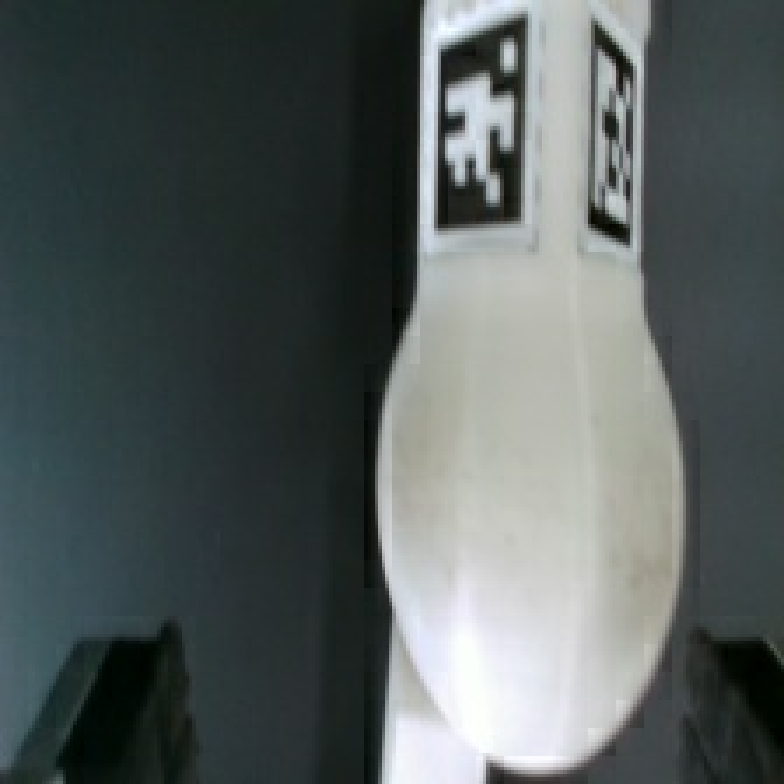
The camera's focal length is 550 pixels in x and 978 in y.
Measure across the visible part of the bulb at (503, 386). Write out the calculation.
Actual size: about 4.9 cm
Edges: (390, 386), (666, 386)
Apparent size = 666 - 390 = 276 px
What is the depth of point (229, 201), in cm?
13.7
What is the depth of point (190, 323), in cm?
14.0
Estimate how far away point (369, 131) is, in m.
0.136
